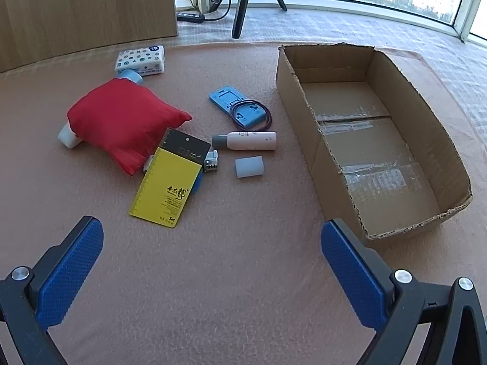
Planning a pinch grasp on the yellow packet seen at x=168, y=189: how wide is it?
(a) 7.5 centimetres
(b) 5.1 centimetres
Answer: (b)
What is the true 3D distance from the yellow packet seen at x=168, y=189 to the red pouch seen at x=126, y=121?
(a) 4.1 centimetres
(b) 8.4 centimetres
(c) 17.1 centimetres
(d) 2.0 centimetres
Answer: (b)
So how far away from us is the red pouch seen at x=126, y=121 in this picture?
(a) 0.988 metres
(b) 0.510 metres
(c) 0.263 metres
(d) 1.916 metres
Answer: (c)
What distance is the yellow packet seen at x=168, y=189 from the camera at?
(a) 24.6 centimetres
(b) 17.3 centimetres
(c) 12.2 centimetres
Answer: (a)
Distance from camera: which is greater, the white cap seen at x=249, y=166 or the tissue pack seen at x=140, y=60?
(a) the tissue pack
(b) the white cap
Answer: (a)
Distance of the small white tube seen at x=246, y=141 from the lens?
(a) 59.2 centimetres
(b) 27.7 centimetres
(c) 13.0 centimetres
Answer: (b)
